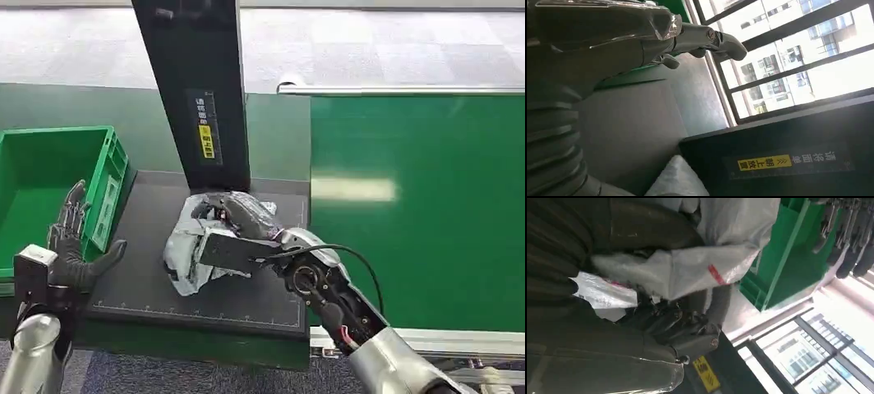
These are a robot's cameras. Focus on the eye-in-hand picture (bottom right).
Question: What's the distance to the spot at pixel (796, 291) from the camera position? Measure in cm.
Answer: That's 54.0 centimeters.

